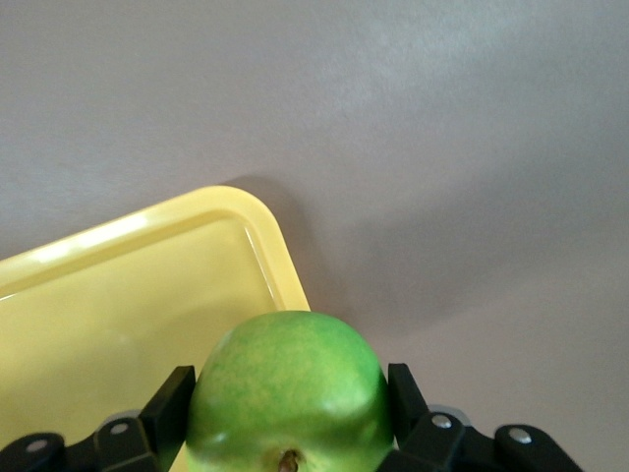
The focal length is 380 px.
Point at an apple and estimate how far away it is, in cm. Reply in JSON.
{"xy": [289, 395], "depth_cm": 12.8}
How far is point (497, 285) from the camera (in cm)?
27.2
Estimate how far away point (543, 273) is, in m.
0.272
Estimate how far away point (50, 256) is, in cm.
21.3
